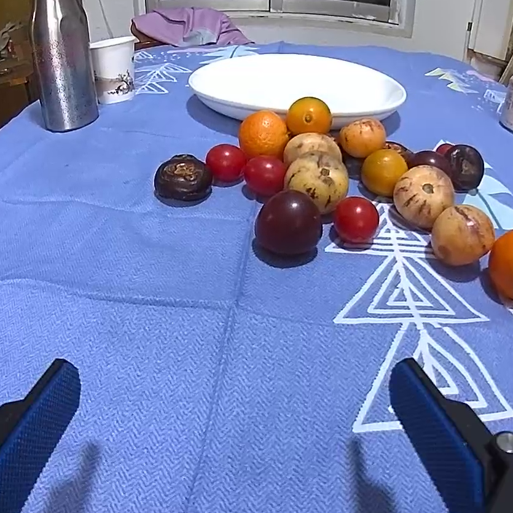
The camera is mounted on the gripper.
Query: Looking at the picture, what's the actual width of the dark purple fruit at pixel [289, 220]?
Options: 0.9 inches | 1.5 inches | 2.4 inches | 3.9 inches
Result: 1.5 inches
